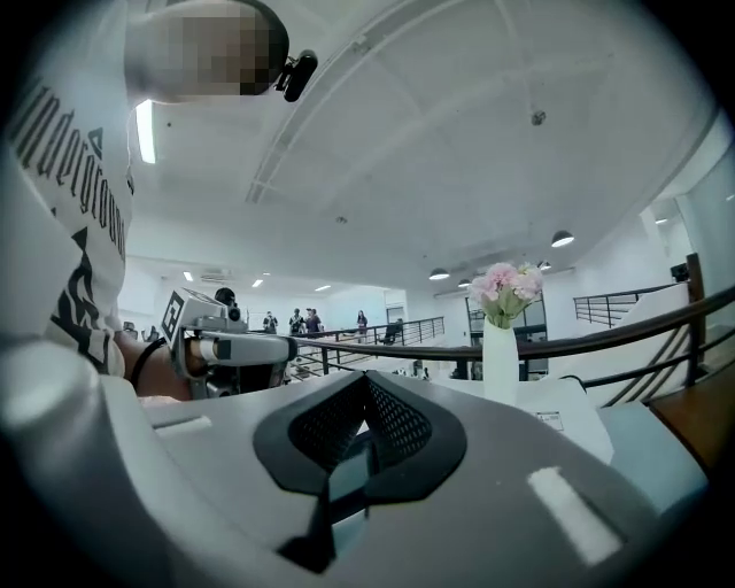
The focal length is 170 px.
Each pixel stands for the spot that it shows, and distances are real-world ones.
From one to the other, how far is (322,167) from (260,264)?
6.397ft

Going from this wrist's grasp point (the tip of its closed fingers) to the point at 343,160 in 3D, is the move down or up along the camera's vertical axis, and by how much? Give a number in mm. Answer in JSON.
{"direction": "up", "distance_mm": 1992}

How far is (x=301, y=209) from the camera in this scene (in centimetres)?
317.8

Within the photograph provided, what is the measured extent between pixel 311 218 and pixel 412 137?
2.367 meters

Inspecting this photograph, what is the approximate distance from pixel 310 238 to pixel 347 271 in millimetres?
1123

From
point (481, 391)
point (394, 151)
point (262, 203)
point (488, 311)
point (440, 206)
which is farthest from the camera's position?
point (440, 206)

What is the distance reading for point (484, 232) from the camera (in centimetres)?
439.7

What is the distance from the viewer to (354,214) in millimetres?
3568

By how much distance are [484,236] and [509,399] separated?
18.613ft

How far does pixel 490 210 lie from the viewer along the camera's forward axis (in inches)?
138.05

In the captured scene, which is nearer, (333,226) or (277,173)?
(277,173)

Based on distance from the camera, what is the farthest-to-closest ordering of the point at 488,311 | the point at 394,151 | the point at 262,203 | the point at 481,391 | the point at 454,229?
the point at 454,229
the point at 262,203
the point at 394,151
the point at 481,391
the point at 488,311

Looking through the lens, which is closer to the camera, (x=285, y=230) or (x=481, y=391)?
(x=481, y=391)

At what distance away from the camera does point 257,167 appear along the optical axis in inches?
74.62

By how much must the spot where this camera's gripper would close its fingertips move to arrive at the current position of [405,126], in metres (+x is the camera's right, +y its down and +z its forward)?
(0.503, -2.195, 1.696)

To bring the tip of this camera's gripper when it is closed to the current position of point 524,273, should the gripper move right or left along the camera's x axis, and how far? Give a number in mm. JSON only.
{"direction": "right", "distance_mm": 265}

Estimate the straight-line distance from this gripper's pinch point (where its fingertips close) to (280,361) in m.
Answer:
0.093

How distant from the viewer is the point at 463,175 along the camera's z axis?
2.618m

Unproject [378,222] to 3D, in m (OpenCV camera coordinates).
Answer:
(0.222, -1.515, 3.915)

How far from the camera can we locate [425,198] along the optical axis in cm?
321.6

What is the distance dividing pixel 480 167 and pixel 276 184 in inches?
139.49

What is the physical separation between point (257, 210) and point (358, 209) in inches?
77.38

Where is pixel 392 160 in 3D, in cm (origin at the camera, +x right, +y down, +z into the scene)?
(36.7, -199.8, 236.8)

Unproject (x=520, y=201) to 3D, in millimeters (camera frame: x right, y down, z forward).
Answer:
(3527, -1981, 3009)

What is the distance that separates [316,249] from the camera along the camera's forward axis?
345.1cm

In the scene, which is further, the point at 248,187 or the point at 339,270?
the point at 339,270

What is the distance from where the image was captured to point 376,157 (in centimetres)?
230.0
